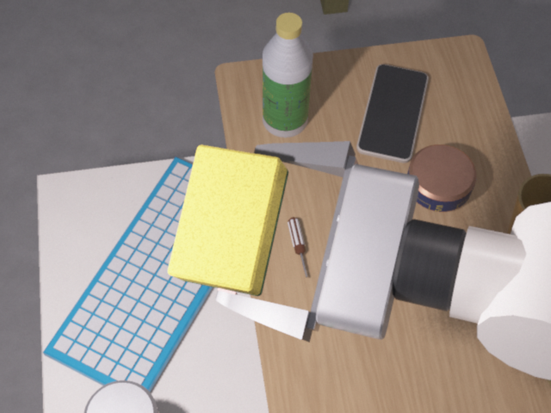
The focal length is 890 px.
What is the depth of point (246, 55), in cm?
216.7
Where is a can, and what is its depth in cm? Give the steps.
Pixel: (442, 177)
Opposite edges: (441, 144), (441, 211)
Size in the image = 211 - 144 = 67 px
Actual size ≈ 8.7 cm
Depth = focal length * actual size / size in the image = 890 * 8.7 / 67 = 115.6 cm
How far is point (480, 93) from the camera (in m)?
1.227
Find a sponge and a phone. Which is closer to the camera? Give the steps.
Sponge: at (229, 219), depth ≈ 67.9 cm
Phone: at (393, 114), depth ≈ 119.7 cm
Comparison: 67.9 < 119.7
Closer: sponge
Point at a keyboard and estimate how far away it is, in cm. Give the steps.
Pixel: (134, 297)
Opposite edges: (109, 253), (196, 312)
Size in the image = sqrt((196 - 109)^2 + (312 - 253)^2) = 105 px
Actual size ≈ 13.2 cm
Depth = focal length * actual size / size in the image = 890 * 13.2 / 105 = 111.9 cm
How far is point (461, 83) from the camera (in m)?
1.235
